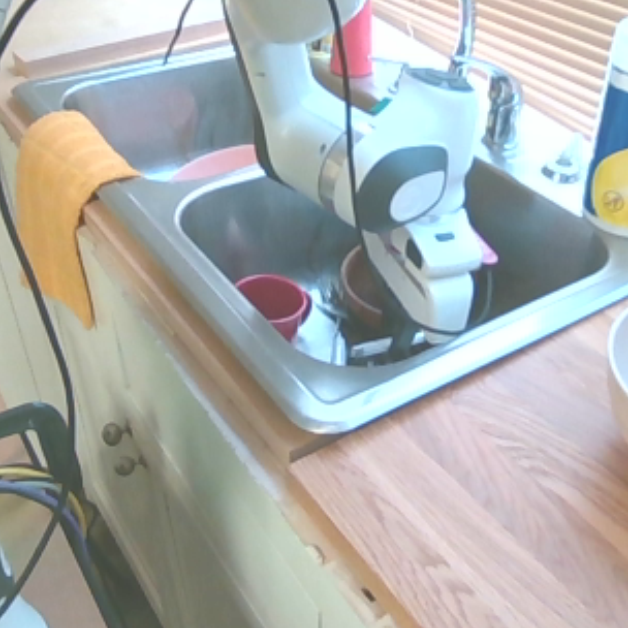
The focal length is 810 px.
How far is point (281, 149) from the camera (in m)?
0.745
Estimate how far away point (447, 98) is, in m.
0.721
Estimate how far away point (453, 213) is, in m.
0.802
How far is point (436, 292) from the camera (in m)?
0.789
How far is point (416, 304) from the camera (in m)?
0.842
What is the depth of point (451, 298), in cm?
79.6
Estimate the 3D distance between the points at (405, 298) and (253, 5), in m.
0.400
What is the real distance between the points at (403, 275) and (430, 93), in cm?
21.3
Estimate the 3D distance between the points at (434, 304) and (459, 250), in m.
0.058
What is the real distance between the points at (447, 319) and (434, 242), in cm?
7.8
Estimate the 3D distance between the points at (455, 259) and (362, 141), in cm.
15.8
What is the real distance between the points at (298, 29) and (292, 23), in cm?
0.7
